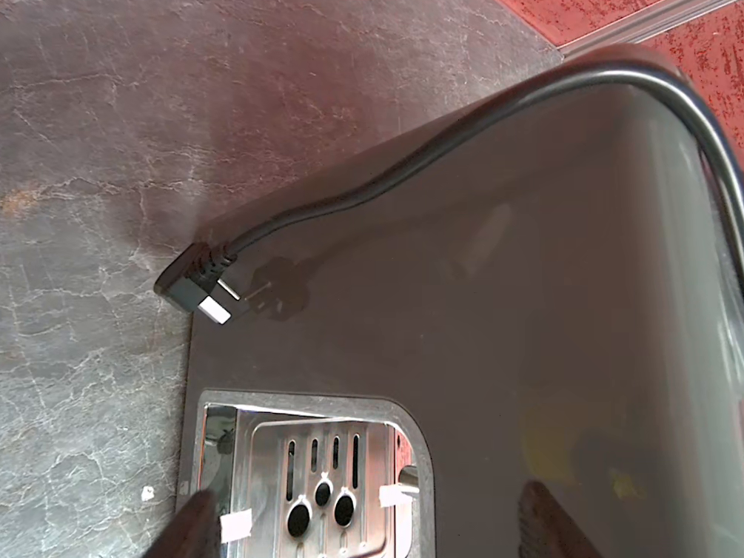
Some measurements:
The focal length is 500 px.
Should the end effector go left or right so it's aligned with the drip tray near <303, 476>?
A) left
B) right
A

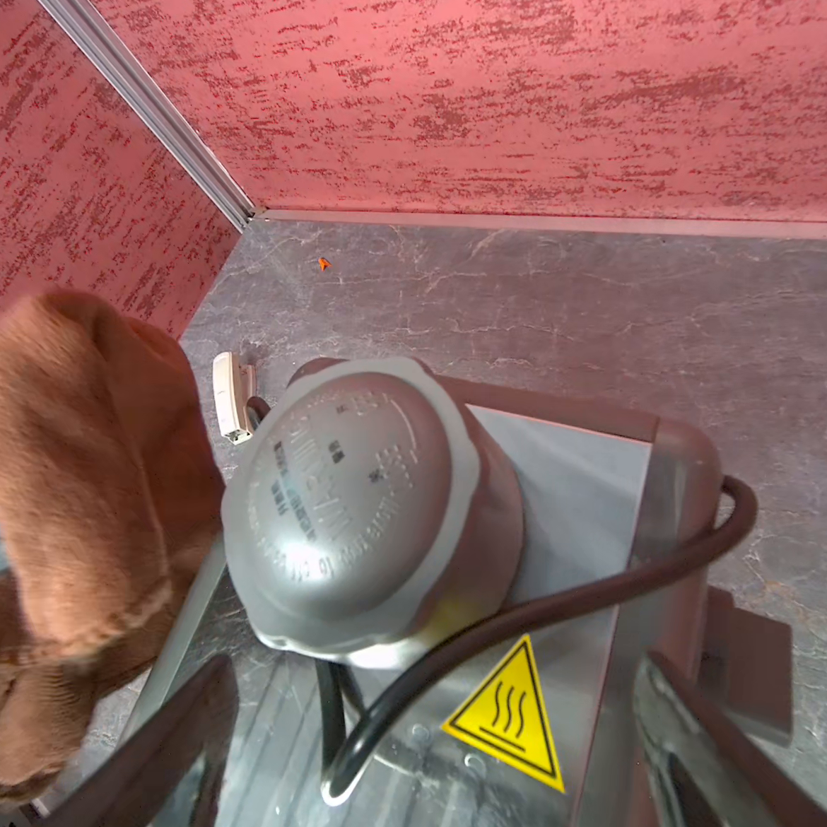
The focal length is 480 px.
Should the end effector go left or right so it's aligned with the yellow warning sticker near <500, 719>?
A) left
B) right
B

